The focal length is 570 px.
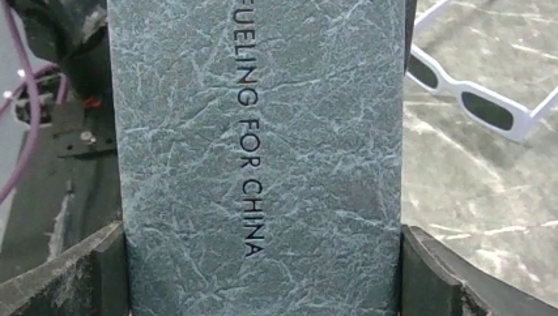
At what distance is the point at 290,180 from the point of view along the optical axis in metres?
0.131

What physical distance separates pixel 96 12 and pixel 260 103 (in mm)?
432

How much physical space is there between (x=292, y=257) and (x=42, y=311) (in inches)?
2.33

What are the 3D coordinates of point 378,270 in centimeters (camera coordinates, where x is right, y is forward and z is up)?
(2.4, 13.4, -2.7)

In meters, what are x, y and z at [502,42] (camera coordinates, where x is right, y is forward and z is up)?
(0.217, 0.544, 0.112)

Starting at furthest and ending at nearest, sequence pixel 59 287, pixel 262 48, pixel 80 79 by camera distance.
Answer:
1. pixel 80 79
2. pixel 262 48
3. pixel 59 287

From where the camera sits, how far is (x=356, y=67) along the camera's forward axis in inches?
4.97

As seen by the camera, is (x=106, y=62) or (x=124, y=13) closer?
(x=124, y=13)

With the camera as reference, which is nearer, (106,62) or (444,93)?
(444,93)

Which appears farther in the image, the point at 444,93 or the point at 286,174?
the point at 444,93

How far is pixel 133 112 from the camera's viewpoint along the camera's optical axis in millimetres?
131

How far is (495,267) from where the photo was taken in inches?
16.26

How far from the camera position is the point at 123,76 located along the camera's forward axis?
130 mm

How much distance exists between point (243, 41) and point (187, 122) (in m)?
0.022

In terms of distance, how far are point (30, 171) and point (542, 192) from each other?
1.522 ft

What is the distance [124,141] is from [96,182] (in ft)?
1.389

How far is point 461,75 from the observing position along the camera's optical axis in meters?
0.529

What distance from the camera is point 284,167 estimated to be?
0.130 m

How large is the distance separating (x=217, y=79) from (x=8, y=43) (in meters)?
0.656

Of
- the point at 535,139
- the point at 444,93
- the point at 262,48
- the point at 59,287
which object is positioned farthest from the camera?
the point at 444,93

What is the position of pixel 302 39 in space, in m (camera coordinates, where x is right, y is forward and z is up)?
(0.005, 0.126, 0.026)

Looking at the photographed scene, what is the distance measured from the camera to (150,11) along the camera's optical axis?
0.127 metres

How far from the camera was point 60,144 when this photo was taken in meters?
0.561
